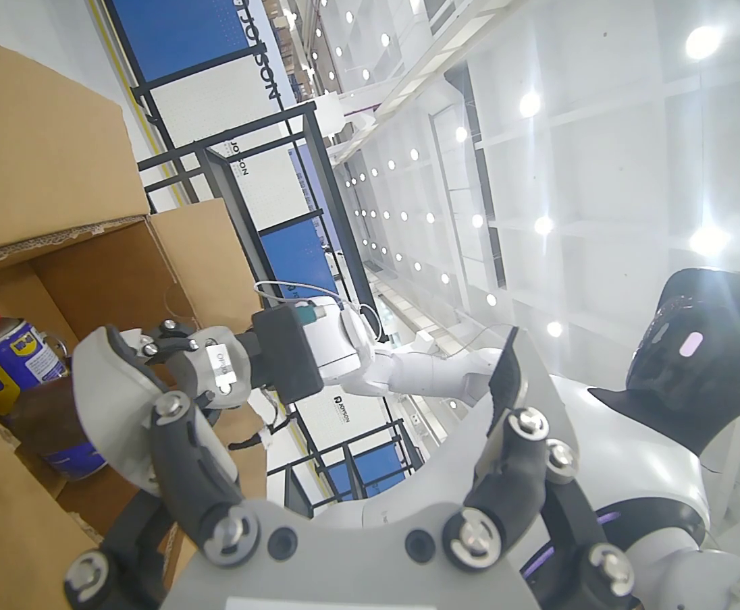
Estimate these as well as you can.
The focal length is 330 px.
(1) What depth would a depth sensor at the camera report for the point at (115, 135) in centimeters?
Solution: The depth is 30.4 cm.
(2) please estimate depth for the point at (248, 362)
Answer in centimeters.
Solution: The point at (248, 362) sits about 28.3 cm away.
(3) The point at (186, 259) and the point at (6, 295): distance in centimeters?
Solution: About 19.1 cm apart.
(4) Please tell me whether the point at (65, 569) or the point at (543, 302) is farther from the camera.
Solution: The point at (543, 302) lies farther out.
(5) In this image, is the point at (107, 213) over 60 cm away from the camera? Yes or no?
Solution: no
